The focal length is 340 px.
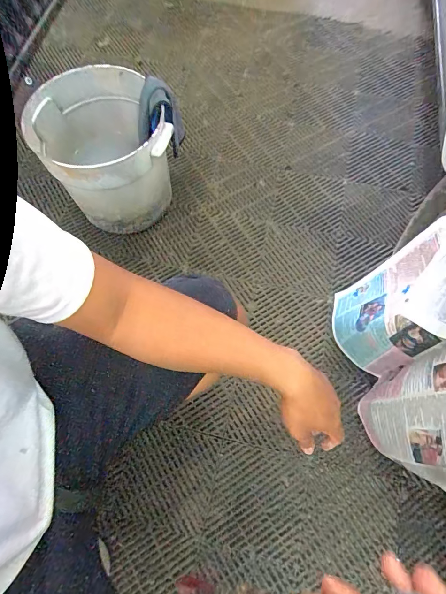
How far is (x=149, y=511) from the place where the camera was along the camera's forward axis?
2.420 feet

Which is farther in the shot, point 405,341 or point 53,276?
point 405,341

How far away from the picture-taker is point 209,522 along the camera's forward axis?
2.401 ft

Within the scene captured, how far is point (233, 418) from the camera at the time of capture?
2.639 ft

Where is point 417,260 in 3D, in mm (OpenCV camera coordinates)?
(389, -73, 686)

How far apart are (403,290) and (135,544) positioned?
0.76 metres

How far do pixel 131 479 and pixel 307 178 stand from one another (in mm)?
929

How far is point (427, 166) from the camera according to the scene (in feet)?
3.28

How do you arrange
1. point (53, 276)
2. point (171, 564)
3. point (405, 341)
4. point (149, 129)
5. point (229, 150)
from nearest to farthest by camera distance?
point (53, 276), point (405, 341), point (171, 564), point (149, 129), point (229, 150)

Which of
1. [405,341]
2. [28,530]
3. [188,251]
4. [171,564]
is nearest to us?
[28,530]

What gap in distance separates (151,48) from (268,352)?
4.260ft

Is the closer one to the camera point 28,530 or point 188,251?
point 28,530

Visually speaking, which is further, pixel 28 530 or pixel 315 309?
pixel 315 309

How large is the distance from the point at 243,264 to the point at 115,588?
30.17 inches

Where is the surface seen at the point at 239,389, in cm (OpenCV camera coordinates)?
(3.9, 22.5, 82.9)

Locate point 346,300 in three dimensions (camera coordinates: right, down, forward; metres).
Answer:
(0.306, 0.008, 0.847)

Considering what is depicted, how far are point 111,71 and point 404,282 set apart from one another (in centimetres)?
80.1

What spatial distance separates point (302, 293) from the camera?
921 millimetres

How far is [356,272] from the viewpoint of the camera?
37.00 inches

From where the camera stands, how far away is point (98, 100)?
860 mm

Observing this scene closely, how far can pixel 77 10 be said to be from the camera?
4.212 ft

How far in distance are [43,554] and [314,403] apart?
0.65 meters

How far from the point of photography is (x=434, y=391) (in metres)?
0.53
